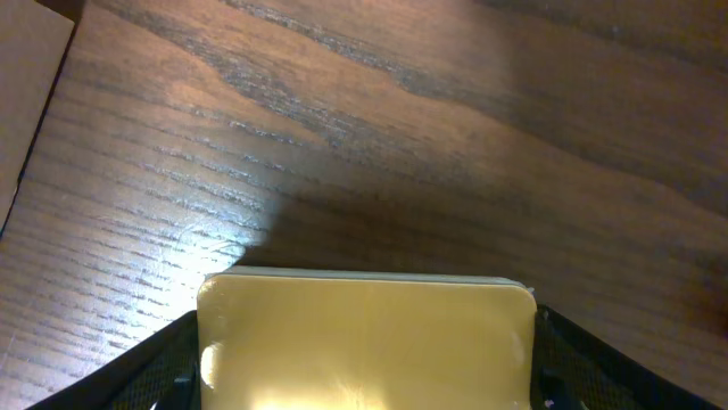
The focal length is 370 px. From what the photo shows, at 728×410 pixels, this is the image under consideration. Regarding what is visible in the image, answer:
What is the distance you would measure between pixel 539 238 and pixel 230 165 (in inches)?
3.26

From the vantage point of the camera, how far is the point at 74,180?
98 millimetres

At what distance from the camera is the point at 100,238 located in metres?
0.099

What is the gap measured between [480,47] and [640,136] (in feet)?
0.154

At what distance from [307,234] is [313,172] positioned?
16mm

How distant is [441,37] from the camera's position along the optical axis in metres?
0.093

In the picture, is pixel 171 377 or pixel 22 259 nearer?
pixel 171 377

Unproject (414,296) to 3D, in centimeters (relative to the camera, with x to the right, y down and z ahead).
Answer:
(1.2, 2.1, 8.4)

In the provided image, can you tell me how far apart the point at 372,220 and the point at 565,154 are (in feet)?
0.172

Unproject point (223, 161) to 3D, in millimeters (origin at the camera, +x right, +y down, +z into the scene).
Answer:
(-36, -11, 96)

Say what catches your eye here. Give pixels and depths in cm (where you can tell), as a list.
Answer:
- darker shadow band (456, 216)
- bright sheen (233, 232): 9.8 cm

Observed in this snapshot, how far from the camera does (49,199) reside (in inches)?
3.86

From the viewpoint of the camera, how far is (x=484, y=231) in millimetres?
96

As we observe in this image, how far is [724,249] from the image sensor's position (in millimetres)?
95

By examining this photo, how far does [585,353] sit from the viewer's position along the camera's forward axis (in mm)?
71

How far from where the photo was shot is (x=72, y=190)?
0.321 feet
